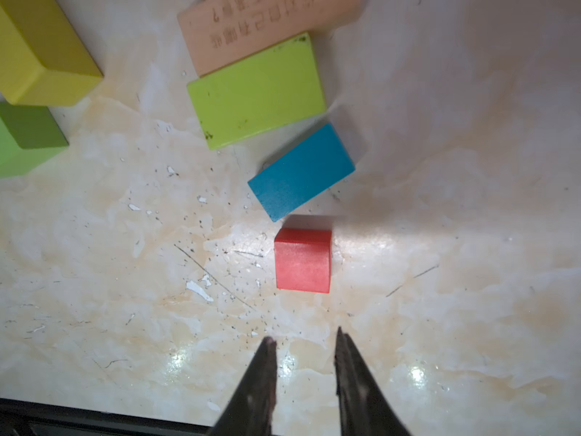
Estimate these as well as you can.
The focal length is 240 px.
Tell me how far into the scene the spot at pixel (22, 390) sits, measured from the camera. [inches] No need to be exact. Maybe 11 in.
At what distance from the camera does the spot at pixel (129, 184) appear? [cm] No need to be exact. It's about 16 cm away.
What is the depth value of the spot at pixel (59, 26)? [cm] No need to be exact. Looks like 13 cm.
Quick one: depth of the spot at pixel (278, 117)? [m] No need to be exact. 0.11 m, roughly.
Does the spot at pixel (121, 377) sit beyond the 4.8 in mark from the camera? Yes.
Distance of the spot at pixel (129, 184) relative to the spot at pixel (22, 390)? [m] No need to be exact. That's roughly 0.28 m.
